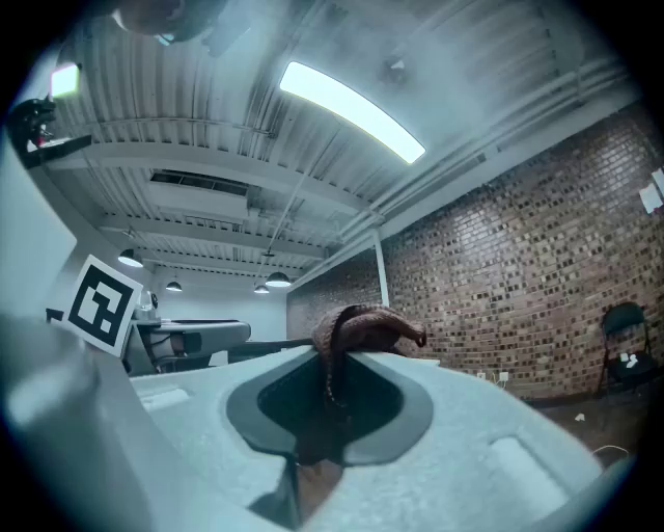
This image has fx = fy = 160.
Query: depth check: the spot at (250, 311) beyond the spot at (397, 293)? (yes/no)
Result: Yes
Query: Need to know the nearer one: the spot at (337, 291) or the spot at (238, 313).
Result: the spot at (337, 291)
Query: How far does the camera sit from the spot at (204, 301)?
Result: I'd estimate 4.35 metres.
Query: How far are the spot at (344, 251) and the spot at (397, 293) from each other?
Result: 1.42 metres or so.
